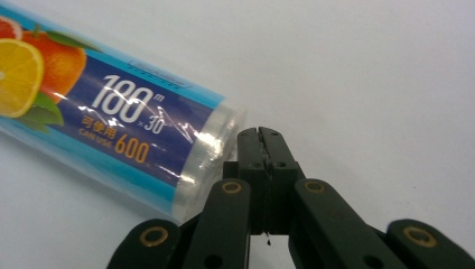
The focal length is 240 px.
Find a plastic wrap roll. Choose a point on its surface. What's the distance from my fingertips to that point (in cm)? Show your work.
Where the fingertips would meet: at (256, 148), depth ≈ 11.2 cm
Plastic wrap roll: at (137, 127), depth ≈ 8.9 cm
Ahead = object depth − fingertip depth = 8.9 − 11.2 = -2.3 cm
Right of the fingertips ≈ -4.5 cm
Down from the fingertips ≈ -0.9 cm
Total distance = √(ahead² + right² + down²) = √((-2.3)² + (-4.5)² + (-0.9)²) = 5.1 cm
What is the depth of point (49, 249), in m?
0.13
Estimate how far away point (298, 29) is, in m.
0.18
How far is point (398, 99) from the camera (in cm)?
16.7
